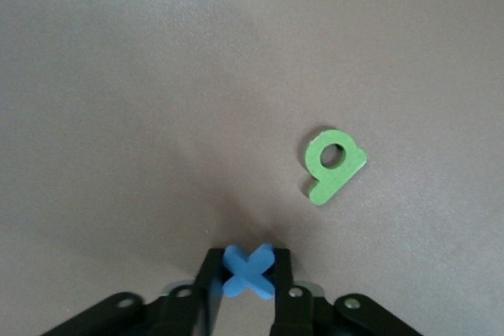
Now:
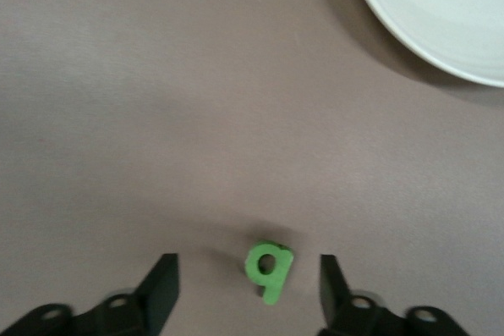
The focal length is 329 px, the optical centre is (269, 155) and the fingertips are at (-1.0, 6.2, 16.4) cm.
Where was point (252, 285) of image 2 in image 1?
[304, 174]
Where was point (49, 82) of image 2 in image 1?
out of view
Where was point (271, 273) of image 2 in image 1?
[332, 169]
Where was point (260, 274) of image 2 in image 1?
[319, 164]
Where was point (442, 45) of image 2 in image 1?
out of view
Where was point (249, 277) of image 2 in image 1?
[305, 162]
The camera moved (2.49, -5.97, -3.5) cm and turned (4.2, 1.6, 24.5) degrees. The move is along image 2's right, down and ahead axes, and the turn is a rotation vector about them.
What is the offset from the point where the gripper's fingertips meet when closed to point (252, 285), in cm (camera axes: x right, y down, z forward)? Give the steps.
Match in image 1: (304, 174)
Lens distortion: small
Corrected for the turn = (304, 174) rotated by (-4.2, -1.6, -24.5) degrees = (305, 183)
Parallax in y = 183 - 285 = -102 px
Pixels from centre = 183 - 155 = 28 px
Depth = (focal length · move down - pixels from centre · move ahead) / parallax = (329 · (-5.97) - 28 · (-3.5)) / (-102) = (-1964.13 - (-98)) / (-102) = -1866.13 / (-102) = 18.3 cm
Right of the camera = (x - centre x) · depth / focal length = (252 - 269) · 18.3 / 329 = -0.9 cm
Down from the camera = (y - centre y) · depth / focal length = (285 - 155) · 18.3 / 329 = 7.2 cm
Offset = (right, down, depth) - fingertips = (-0.9, 7.2, 18.3) - (-1.0, 6.2, 16.4) = (0.1, 1.0, 1.9) cm
If I closed now, would that point be between the fingertips? no
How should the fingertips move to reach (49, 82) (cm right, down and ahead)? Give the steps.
Match in image 1: out of view, so can't triangulate
Depth by eye ≈ 17.6 cm
Right of the camera ≈ -11.9 cm
Down from the camera ≈ -4.0 cm
Offset = (right, down, depth) - fingertips = (-11.9, -4.0, 17.6) - (-1.0, 6.2, 16.4) = (-10.9, -10.2, 1.2) cm
If I closed now, would that point be between the fingertips? no
